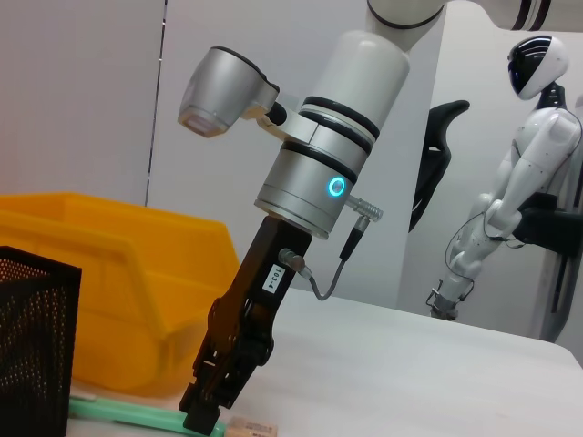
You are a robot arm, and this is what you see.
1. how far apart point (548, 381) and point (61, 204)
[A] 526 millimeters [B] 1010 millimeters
A
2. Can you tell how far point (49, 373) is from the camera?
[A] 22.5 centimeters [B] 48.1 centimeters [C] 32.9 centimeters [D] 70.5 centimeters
C
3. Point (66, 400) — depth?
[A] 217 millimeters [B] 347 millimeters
B
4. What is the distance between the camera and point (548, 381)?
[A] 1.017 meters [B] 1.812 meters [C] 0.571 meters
C
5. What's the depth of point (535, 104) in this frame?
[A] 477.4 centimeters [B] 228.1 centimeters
B
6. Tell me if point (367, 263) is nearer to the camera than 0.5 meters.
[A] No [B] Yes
A
